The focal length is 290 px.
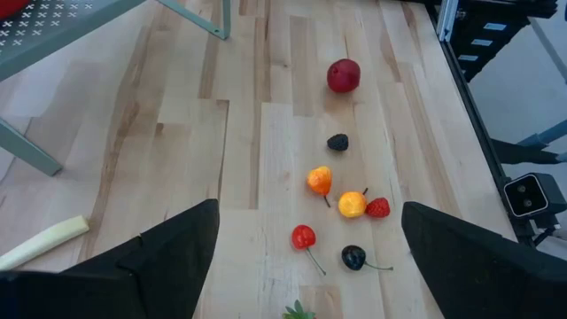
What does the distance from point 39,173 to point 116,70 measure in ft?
0.536

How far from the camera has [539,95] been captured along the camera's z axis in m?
1.699

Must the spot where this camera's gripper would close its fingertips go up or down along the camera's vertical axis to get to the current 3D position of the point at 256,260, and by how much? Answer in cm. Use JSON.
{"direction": "down", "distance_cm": 8.3}

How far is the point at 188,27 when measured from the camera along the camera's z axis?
44.9 centimetres

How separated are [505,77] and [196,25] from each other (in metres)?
1.993

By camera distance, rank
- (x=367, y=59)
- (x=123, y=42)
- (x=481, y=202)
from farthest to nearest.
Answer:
(x=367, y=59) → (x=123, y=42) → (x=481, y=202)

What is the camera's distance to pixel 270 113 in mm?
389

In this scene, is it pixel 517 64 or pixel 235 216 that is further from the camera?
pixel 517 64

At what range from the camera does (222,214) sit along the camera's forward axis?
31.6cm

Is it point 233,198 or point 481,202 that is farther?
point 481,202

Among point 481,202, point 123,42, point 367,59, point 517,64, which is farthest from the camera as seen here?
point 517,64

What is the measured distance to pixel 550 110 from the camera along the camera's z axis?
164.8cm

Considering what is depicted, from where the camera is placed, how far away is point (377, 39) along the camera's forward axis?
0.494 metres

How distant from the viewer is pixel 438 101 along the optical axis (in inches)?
17.42

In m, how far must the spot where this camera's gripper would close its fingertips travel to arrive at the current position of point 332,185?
0.246

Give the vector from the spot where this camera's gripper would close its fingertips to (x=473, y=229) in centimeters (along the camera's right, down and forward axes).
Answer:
(4.2, 0.0, -3.0)

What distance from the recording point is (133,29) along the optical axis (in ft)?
1.410

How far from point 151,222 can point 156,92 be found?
17.9 centimetres

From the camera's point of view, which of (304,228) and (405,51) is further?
(405,51)

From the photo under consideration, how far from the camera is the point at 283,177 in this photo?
34.8 centimetres

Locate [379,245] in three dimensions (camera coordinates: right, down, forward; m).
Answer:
(0.106, 0.093, 0.323)

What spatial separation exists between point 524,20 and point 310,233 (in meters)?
0.667

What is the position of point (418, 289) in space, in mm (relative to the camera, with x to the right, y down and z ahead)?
(142, 136, 305)

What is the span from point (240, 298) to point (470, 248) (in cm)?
25.2

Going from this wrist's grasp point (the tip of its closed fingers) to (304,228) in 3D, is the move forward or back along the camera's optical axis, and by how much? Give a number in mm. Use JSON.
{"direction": "forward", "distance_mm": 194}

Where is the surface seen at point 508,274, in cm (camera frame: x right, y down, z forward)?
(4.9, 2.5, 6.2)

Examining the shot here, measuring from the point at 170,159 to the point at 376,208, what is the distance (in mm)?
247
